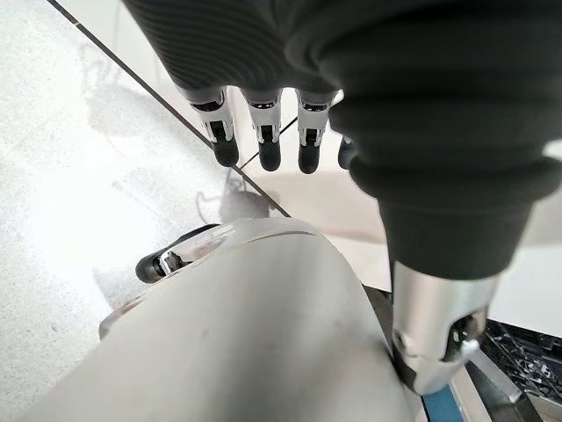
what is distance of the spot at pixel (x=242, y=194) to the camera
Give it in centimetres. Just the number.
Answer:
64.7
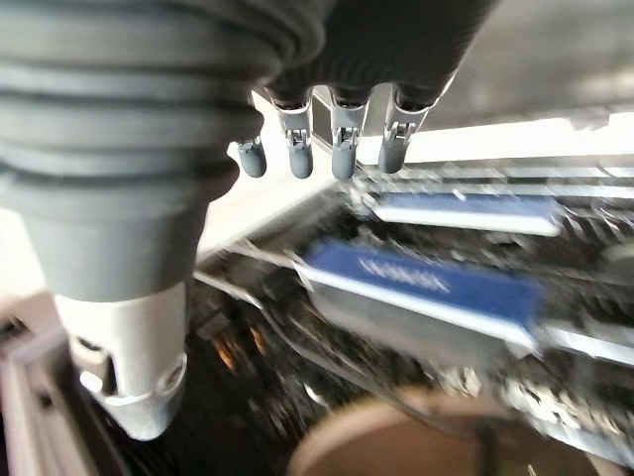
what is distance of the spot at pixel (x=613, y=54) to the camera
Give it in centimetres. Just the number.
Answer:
27.3
